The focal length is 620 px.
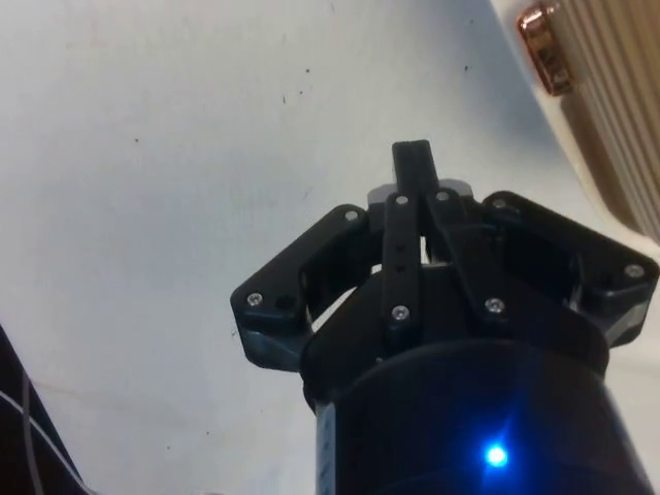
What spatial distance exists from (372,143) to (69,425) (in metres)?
0.495

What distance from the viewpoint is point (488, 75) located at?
0.434 meters

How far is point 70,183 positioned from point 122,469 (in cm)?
42.1

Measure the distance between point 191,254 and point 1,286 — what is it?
185 millimetres

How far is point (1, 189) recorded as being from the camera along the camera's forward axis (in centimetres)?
50.9

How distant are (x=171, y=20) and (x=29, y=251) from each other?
0.841ft

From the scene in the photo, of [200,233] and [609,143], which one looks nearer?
[609,143]

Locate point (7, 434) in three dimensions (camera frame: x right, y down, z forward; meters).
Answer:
(-0.377, 0.205, 0.736)

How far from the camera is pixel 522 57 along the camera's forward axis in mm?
279

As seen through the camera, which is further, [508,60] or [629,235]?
[508,60]

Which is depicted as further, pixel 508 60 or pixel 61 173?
pixel 61 173

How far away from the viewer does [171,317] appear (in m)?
0.599

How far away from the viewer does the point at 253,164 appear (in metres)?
0.486

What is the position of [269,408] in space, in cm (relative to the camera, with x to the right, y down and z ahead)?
(-6.8, 16.4, 68.6)

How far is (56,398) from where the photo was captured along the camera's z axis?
2.257 feet

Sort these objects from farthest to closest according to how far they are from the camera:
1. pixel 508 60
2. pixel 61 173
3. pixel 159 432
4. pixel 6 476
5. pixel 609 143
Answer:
pixel 6 476, pixel 159 432, pixel 61 173, pixel 508 60, pixel 609 143

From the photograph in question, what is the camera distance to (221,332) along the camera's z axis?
61.1 centimetres

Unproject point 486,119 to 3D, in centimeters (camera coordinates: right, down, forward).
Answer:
(11.2, -10.1, 45.6)

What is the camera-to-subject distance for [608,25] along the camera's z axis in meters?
0.224

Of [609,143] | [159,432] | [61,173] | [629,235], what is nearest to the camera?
[609,143]

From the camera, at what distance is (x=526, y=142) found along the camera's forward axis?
467 millimetres

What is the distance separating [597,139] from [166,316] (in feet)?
1.395

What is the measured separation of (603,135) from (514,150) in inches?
7.17
